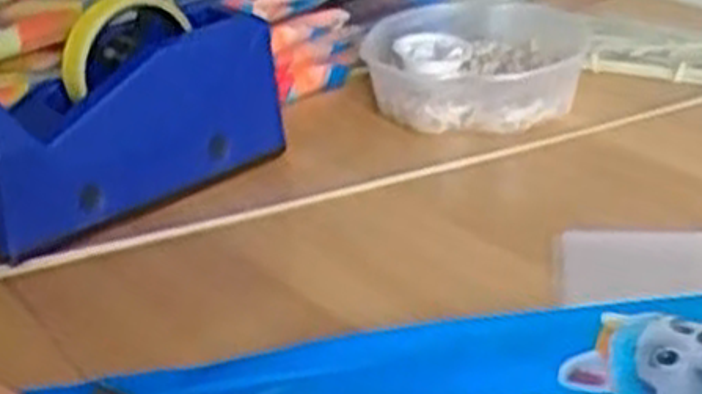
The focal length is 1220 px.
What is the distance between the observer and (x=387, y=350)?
0.581m

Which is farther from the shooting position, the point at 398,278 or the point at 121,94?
the point at 121,94

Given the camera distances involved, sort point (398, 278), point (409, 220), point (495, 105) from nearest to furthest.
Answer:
point (398, 278)
point (409, 220)
point (495, 105)

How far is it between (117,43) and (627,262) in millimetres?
336

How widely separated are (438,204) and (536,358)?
0.192 metres

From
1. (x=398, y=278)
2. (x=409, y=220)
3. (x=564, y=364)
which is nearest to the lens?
(x=564, y=364)

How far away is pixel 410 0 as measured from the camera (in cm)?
98.8

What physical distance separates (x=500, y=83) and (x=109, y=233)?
0.911 feet

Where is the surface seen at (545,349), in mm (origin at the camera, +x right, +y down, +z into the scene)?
(92, 72, 580)

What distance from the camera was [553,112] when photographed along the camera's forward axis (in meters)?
0.826

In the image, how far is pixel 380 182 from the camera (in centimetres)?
77.7

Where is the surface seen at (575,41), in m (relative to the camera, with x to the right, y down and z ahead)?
(0.167, -0.115, 0.906)

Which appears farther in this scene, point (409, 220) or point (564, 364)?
point (409, 220)

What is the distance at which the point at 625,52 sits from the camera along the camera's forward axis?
3.046ft

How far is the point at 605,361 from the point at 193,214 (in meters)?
0.297

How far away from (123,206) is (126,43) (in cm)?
10.1

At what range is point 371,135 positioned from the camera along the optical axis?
862mm

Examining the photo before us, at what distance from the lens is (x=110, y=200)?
2.444ft

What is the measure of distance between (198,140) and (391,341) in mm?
246

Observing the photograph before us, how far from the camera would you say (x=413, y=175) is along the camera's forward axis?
0.775 metres

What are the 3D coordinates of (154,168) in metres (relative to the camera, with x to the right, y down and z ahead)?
(-0.122, -0.018, 0.758)

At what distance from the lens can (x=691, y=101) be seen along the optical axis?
2.783 ft

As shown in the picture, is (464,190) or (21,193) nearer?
(21,193)
